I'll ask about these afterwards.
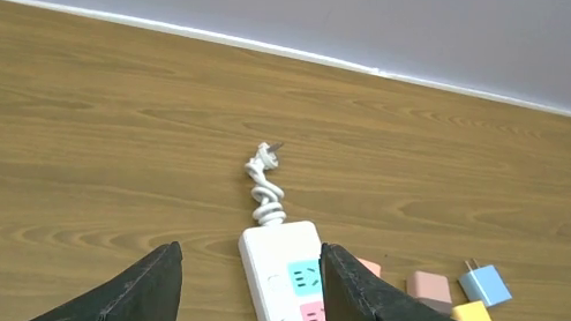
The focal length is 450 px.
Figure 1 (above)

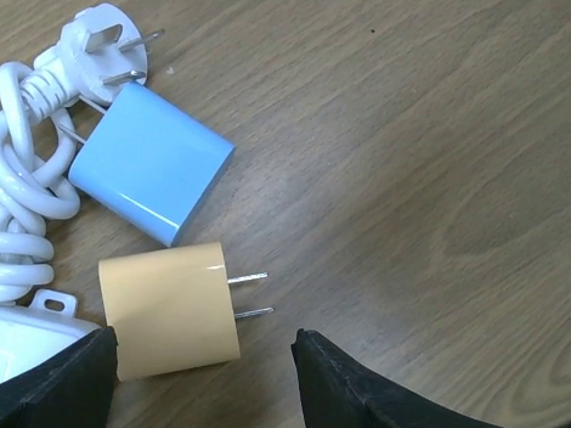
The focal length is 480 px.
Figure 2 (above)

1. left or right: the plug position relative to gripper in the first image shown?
Right
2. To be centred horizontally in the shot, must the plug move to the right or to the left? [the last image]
Right
